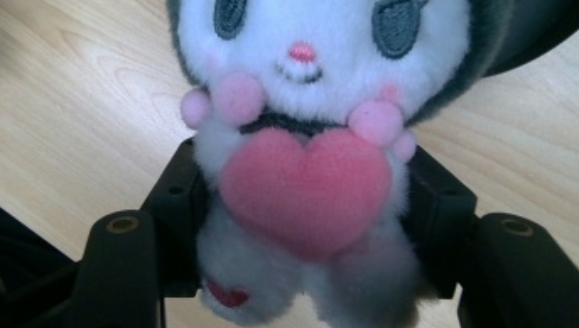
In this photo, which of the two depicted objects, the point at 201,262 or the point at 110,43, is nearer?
the point at 201,262

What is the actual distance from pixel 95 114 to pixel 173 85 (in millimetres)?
60

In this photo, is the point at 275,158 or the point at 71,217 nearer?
the point at 275,158

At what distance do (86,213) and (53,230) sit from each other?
1.27 inches

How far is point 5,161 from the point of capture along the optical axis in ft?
0.84

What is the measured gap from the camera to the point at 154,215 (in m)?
0.07

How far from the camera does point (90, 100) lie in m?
0.24

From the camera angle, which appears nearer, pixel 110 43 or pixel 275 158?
pixel 275 158

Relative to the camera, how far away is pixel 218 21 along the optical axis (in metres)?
0.06

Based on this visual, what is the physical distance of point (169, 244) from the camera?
74 millimetres

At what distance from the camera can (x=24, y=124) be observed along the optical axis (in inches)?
9.77

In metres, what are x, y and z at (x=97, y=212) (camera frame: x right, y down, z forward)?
(-0.138, 0.035, 0.256)

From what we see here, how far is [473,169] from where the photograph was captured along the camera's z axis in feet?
0.74

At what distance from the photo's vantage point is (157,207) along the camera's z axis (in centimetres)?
7.1

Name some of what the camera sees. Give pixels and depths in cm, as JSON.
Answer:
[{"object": "pink heart", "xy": [306, 186], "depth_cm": 6.0}]

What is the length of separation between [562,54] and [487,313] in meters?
0.20

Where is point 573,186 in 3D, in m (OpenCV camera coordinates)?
(0.163, 0.013, 0.222)

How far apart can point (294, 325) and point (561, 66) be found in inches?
8.86
